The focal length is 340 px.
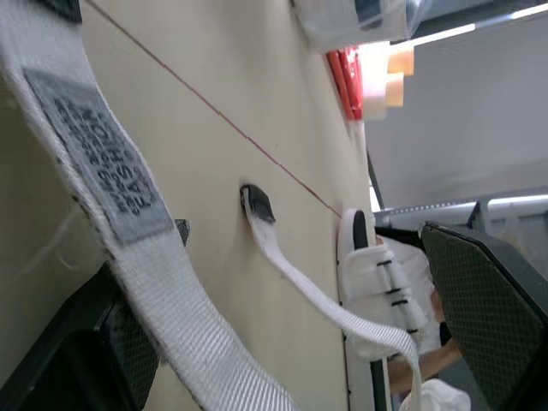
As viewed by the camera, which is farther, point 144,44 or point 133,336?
point 144,44

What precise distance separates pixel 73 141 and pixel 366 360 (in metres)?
0.333

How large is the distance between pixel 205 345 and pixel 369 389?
0.308 meters

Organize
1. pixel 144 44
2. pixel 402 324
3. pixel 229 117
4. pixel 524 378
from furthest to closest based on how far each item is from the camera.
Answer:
pixel 402 324, pixel 229 117, pixel 144 44, pixel 524 378

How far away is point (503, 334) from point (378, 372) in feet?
1.046

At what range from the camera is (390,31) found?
301 mm

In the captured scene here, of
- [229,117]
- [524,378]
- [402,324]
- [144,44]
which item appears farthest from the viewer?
[402,324]

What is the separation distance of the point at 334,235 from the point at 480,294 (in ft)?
0.921

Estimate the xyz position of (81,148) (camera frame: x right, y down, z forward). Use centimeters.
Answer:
(-3.6, -1.1, 6.2)

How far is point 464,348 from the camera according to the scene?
0.079 meters

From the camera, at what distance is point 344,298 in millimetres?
338

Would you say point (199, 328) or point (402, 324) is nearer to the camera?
point (199, 328)

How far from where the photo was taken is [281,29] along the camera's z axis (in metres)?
0.264

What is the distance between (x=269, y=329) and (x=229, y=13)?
0.167 m

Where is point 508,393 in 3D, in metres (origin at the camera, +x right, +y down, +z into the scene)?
(0.044, 0.036, 0.064)

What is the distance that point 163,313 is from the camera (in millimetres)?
65

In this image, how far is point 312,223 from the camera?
0.928 ft

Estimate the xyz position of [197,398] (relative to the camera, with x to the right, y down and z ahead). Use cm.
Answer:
(-1.4, 3.5, 6.1)

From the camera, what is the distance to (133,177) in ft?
0.223

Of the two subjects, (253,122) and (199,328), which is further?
(253,122)

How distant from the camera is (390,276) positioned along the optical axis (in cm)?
33.4

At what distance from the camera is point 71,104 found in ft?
0.205

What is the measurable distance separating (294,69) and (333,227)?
0.522 feet
